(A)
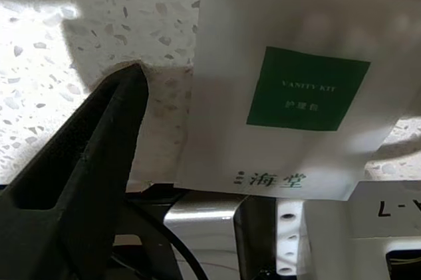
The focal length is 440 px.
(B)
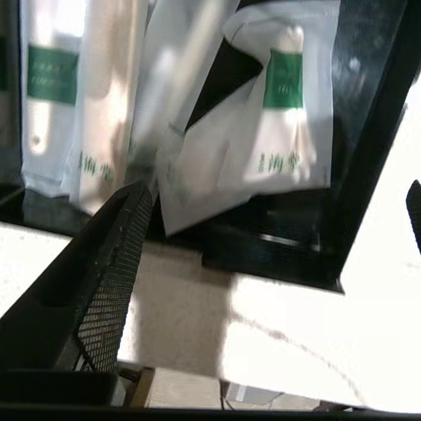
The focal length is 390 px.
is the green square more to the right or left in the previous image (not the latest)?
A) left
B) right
B
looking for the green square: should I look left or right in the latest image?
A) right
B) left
B
